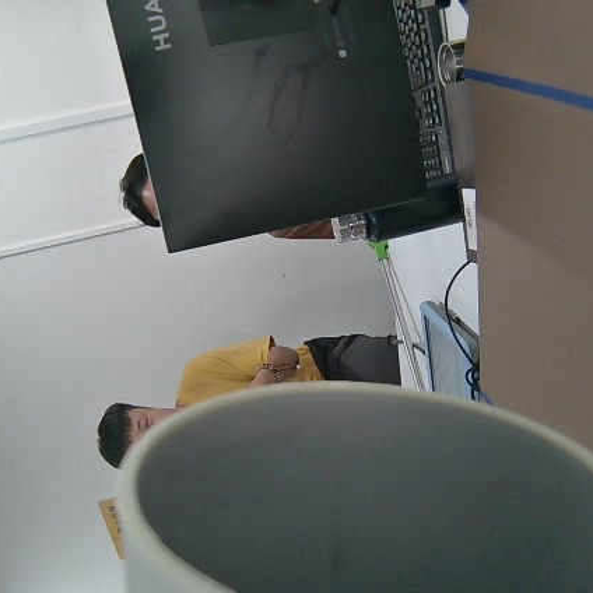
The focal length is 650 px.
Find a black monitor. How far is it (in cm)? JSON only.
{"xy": [274, 108], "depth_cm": 72.8}
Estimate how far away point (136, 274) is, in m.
2.691
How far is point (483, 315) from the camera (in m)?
0.786
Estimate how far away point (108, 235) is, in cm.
260.3
